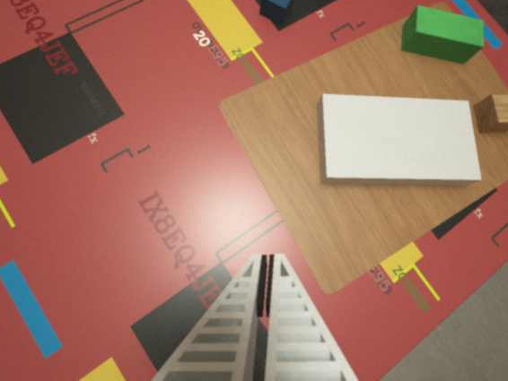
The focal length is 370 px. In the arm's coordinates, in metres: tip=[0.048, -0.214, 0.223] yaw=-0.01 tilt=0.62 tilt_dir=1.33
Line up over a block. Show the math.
Block: pixel (276, 1)
Going straight down, the gripper lands at: (242, 264)
Gap right in the picture: about 0.037 m
Gap up in the picture: about 0.328 m
Picture right, in the arm's axes = (cos(yaw), sin(yaw)) = (cos(-0.01), sin(-0.01)) = (1.000, -0.010)
Picture up, in the arm's axes = (-sin(yaw), cos(yaw)) = (0.010, 1.000)
Move = gap right * picture right + gap up * picture up = 0.037 * (1.000, -0.010) + 0.328 * (0.010, 1.000) = (0.040, 0.328) m
New position = tip + move = (0.048, -0.214) + (0.040, 0.328) = (0.088, 0.114) m
Length of the move = sqrt(0.040^2 + 0.328^2) = 0.330 m
Lined up to begin with (within 0.02 m)? 0.330 >= 0.02, so no
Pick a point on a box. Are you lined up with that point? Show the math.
Box: pixel (396, 141)
Going straight down, the gripper lands at: (242, 264)
Gap right in the picture: about 0.183 m
Gap up in the picture: about 0.144 m
Picture right, in the arm's axes = (cos(yaw), sin(yaw)) = (cos(-0.01), sin(-0.01)) = (1.000, -0.010)
Picture up, in the arm's axes = (-sin(yaw), cos(yaw)) = (0.010, 1.000)
Move = gap right * picture right + gap up * picture up = 0.183 * (1.000, -0.010) + 0.144 * (0.010, 1.000) = (0.184, 0.142) m
New position = tip + move = (0.048, -0.214) + (0.184, 0.142) = (0.232, -0.072) m
Length of the move = sqrt(0.184^2 + 0.142^2) = 0.232 m
Lined up (within 0.02 m)? 0.232 >= 0.02, so no
